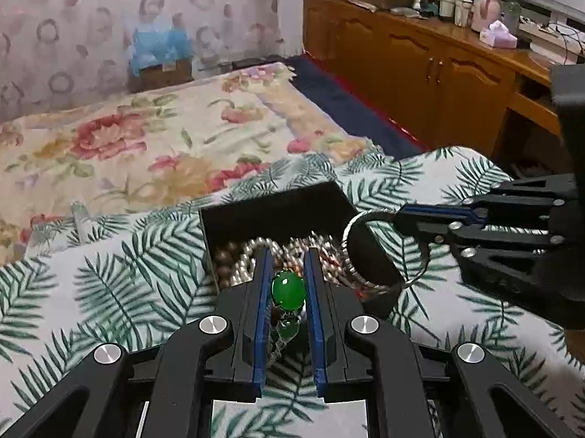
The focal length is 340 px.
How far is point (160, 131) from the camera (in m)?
1.053
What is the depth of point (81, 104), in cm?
174.7
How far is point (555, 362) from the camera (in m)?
0.203
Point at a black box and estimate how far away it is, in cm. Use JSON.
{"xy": [318, 207], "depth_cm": 32.0}
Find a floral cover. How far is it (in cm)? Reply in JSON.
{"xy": [163, 147], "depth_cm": 97.5}
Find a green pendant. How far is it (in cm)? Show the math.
Position in the image: (287, 288)
Endpoints: (288, 270), (288, 310)
Apparent size = 310 − 270 = 40 px
Real size ≈ 1.4 cm
Depth = focal length × real size / apparent size = 340 × 1.4 / 40 = 11.9 cm
